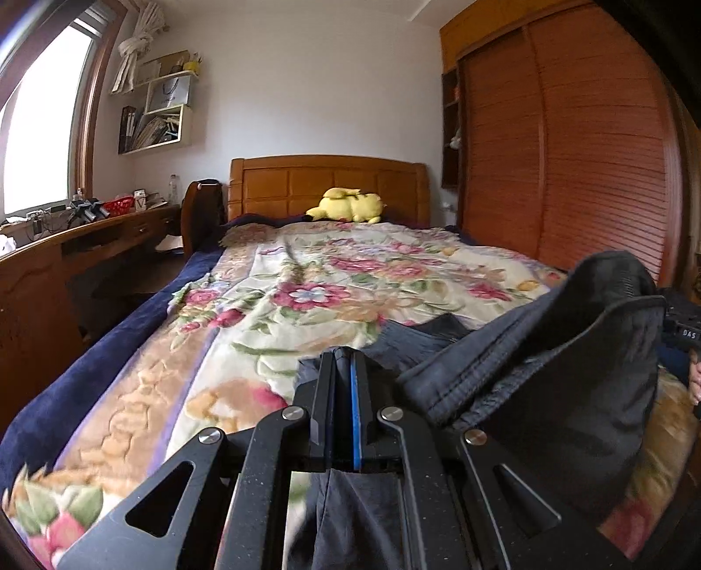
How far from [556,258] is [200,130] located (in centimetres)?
225.3

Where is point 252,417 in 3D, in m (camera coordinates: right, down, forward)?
(-0.116, 0.157, 0.306)

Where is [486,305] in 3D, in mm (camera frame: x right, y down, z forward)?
(378, 29, 645)

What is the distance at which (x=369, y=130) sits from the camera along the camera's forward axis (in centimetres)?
169.4

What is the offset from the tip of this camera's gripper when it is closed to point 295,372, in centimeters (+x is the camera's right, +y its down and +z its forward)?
(-7.3, 8.5, 26.9)

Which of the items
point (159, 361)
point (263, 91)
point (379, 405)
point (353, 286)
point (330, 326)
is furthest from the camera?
point (263, 91)

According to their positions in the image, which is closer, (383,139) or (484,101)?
(484,101)

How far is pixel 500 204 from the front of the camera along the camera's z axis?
125.1 cm

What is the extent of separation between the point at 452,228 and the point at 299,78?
4.982 feet

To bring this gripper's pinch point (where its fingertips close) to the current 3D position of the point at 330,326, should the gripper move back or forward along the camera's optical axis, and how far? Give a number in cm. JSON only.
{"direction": "forward", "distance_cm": 41.3}

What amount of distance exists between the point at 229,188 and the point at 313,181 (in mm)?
570

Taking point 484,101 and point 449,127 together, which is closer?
point 484,101

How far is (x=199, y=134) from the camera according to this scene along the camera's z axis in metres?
1.471

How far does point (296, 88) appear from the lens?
4.877ft

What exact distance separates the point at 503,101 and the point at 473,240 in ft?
2.860

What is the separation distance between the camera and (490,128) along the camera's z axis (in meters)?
1.193

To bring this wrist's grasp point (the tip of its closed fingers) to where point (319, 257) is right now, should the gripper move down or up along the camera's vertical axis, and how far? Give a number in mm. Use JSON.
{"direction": "up", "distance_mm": 178}

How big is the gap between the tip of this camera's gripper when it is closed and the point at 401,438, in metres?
0.067

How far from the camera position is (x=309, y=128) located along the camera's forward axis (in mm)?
1623

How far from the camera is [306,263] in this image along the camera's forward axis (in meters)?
0.966

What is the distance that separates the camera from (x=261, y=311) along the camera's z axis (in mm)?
592

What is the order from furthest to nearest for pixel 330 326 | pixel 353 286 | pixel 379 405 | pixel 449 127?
pixel 449 127, pixel 353 286, pixel 330 326, pixel 379 405

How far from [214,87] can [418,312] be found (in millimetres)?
2027

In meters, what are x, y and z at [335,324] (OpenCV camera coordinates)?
(-0.016, 0.062, 0.548)

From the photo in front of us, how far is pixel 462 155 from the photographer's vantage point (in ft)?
4.809

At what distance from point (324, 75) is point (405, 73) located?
25.13 inches

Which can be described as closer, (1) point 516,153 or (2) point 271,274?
(2) point 271,274
